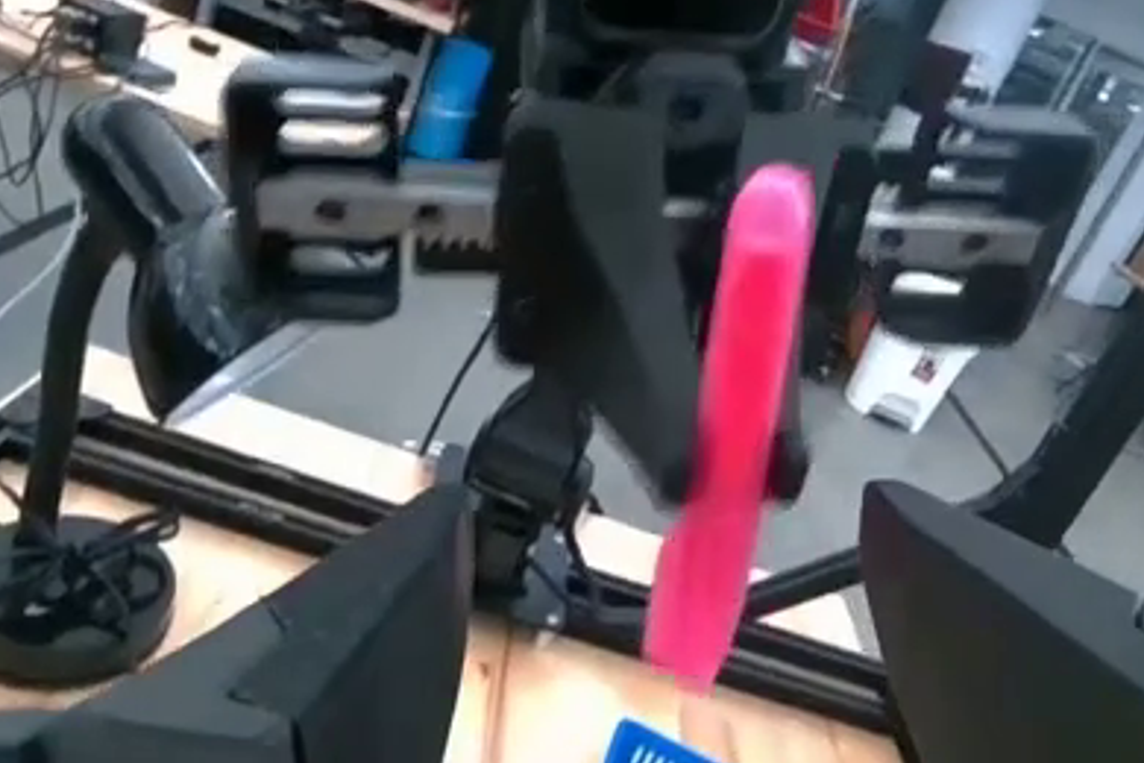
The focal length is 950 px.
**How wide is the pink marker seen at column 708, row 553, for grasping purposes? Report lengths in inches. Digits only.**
0.4

